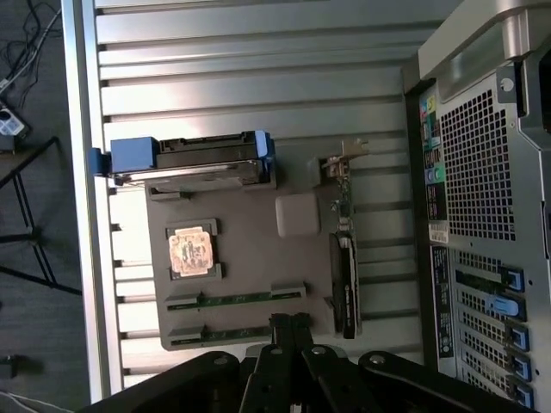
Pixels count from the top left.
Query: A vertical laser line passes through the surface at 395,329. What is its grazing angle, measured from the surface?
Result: 90 deg
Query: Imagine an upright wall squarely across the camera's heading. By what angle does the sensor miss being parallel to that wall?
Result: 88 deg
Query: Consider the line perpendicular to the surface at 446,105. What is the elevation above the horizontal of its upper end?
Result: 1 deg
